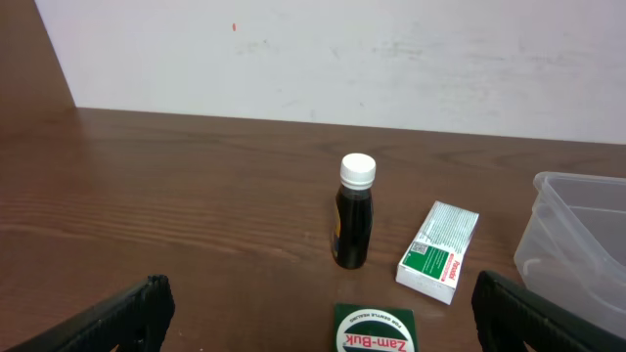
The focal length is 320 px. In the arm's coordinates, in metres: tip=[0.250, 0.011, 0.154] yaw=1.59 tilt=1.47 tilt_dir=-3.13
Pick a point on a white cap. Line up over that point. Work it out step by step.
White cap: pixel (357, 162)
Where the gripper would land: below the image
Offset right in the image ≈ 0.038 m
Offset up in the image ≈ 0.171 m
Image right, in the arm's axes = (cos(yaw), sin(yaw)) = (cos(1.59), sin(1.59)) = (-0.019, 1.000)
Image up, in the arm's axes = (-sin(yaw), cos(yaw)) = (-1.000, -0.019)
Move = offset right × image right + offset up × image up = 0.038 × (-0.019, 1.000) + 0.171 × (-1.000, -0.019) = (-0.172, 0.035) m
Goal = tip + move = (0.250, 0.011) + (-0.172, 0.035) = (0.078, 0.046) m
Distance to move = √((-0.172)² + 0.035²) = 0.176 m
Lined up already (within 0.02 m)? 0.176 ≥ 0.02, so no
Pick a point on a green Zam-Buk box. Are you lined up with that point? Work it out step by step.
Green Zam-Buk box: pixel (373, 329)
Where the gripper would land: below the image
Offset right in the image ≈ 0.051 m
Offset up in the image ≈ 0.077 m
Image right, in the arm's axes = (cos(yaw), sin(yaw)) = (cos(1.59), sin(1.59)) = (-0.019, 1.000)
Image up, in the arm's axes = (-sin(yaw), cos(yaw)) = (-1.000, -0.019)
Move = offset right × image right + offset up × image up = 0.051 × (-0.019, 1.000) + 0.077 × (-1.000, -0.019) = (-0.078, 0.050) m
Goal = tip + move = (0.250, 0.011) + (-0.078, 0.050) = (0.172, 0.061) m
Distance to move = √((-0.078)² + 0.050²) = 0.093 m
Lined up (within 0.02 m)? 0.093 ≥ 0.02, so no
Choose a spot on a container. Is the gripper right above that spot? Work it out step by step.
Container: pixel (570, 254)
Where the gripper would land: below the image
Offset right in the image ≈ 0.216 m
Offset up in the image ≈ 0.123 m
Image right, in the arm's axes = (cos(yaw), sin(yaw)) = (cos(1.59), sin(1.59)) = (-0.019, 1.000)
Image up, in the arm's axes = (-sin(yaw), cos(yaw)) = (-1.000, -0.019)
Move = offset right × image right + offset up × image up = 0.216 × (-0.019, 1.000) + 0.123 × (-1.000, -0.019) = (-0.127, 0.214) m
Goal = tip + move = (0.250, 0.011) + (-0.127, 0.214) = (0.123, 0.225) m
Distance to move = √((-0.127)² + 0.214²) = 0.249 m
Lined up (within 0.02 m)? 0.249 ≥ 0.02, so no
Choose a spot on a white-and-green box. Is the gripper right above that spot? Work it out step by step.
White-and-green box: pixel (428, 267)
Where the gripper would land: below the image
Offset right in the image ≈ 0.110 m
Offset up in the image ≈ 0.136 m
Image right, in the arm's axes = (cos(yaw), sin(yaw)) = (cos(1.59), sin(1.59)) = (-0.019, 1.000)
Image up, in the arm's axes = (-sin(yaw), cos(yaw)) = (-1.000, -0.019)
Move = offset right × image right + offset up × image up = 0.110 × (-0.019, 1.000) + 0.136 × (-1.000, -0.019) = (-0.138, 0.107) m
Goal = tip + move = (0.250, 0.011) + (-0.138, 0.107) = (0.112, 0.118) m
Distance to move = √((-0.138)² + 0.107²) = 0.175 m
Lined up (within 0.02 m)? 0.175 ≥ 0.02, so no
